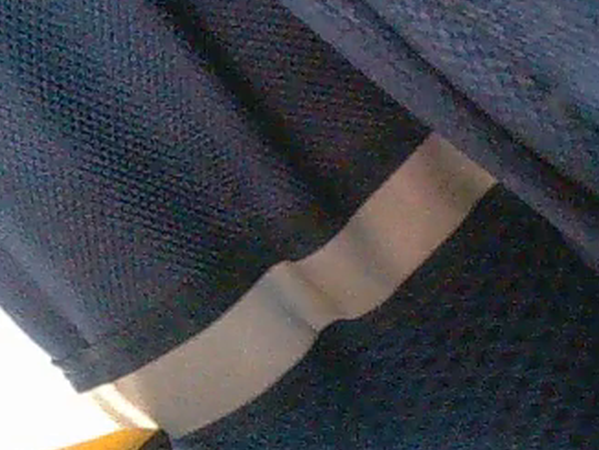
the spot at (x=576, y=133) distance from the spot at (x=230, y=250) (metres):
0.050
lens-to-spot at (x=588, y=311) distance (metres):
0.091
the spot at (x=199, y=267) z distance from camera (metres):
0.101
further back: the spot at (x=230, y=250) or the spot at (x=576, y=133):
spot at (x=230, y=250)
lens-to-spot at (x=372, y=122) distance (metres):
0.093
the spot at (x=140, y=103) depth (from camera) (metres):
0.098
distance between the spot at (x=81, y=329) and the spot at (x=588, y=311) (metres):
0.070
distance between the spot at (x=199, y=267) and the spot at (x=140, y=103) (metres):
0.023
